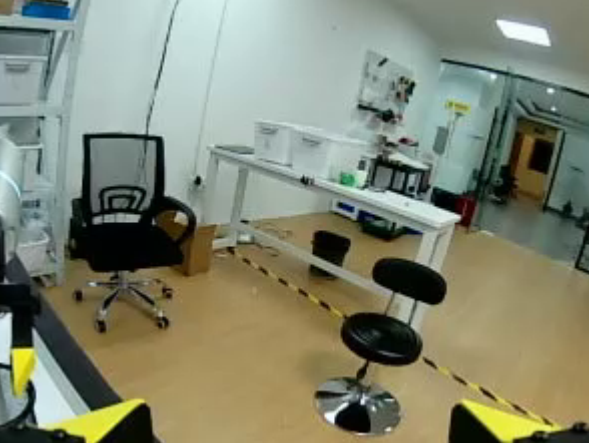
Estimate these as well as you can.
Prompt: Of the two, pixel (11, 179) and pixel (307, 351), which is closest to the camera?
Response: pixel (11, 179)

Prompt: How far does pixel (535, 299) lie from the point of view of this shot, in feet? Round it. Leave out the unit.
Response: 11

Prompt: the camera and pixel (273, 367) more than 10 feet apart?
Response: No

